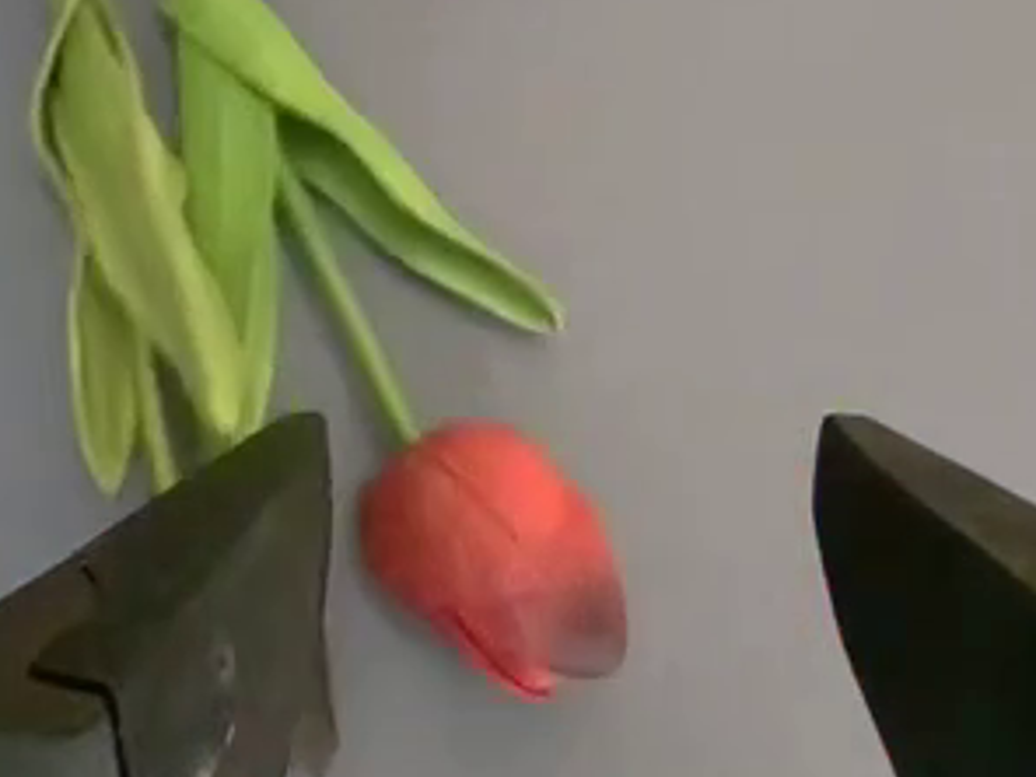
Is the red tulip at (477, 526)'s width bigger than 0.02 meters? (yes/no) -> Yes
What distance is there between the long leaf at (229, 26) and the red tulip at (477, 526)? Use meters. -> 0.101
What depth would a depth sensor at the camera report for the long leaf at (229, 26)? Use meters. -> 0.207
